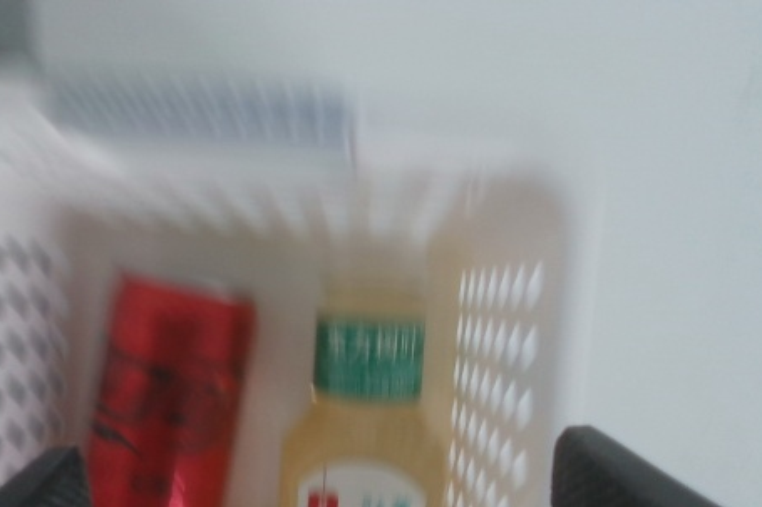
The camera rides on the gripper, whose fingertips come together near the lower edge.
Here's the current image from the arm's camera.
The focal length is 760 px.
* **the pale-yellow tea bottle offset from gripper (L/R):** 15 millimeters to the right
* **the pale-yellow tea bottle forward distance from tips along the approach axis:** 109 millimeters
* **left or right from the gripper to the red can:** left
